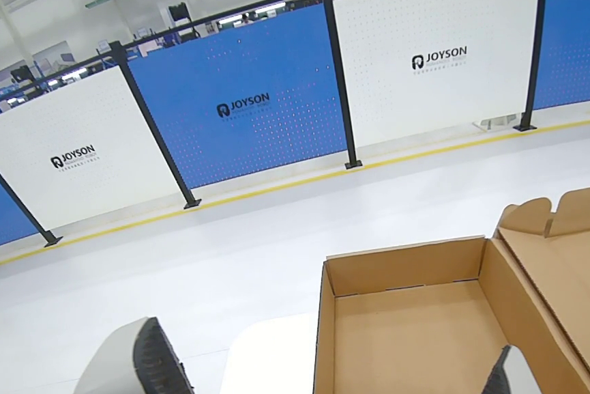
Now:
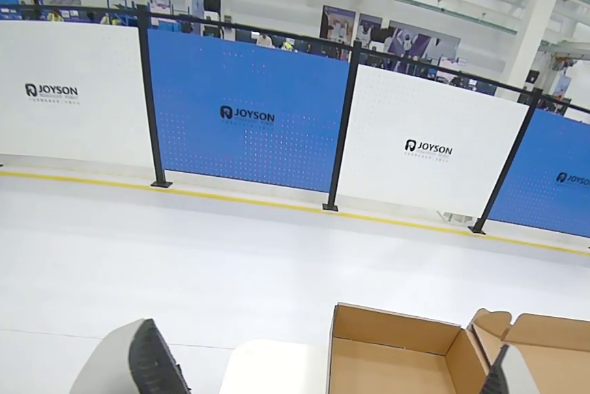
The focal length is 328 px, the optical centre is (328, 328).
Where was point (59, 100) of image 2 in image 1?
[82, 162]
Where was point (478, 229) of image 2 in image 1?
[526, 126]
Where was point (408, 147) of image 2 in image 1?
[416, 65]
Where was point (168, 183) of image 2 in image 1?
[198, 200]
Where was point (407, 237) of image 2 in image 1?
[445, 165]
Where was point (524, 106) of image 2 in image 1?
out of view
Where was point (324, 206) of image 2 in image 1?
[347, 165]
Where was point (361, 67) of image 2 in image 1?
[338, 1]
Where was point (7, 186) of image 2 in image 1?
[70, 254]
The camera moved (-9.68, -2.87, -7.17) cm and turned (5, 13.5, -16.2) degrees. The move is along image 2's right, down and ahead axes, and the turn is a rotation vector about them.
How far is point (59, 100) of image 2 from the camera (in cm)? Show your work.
Match in image 1: (82, 162)
Lens distortion: too large to triangulate
Depth by eye ≈ 211.1 cm
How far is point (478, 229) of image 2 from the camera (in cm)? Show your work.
Match in image 1: (526, 126)
Lens distortion: too large to triangulate
Depth by eye ≈ 296.4 cm
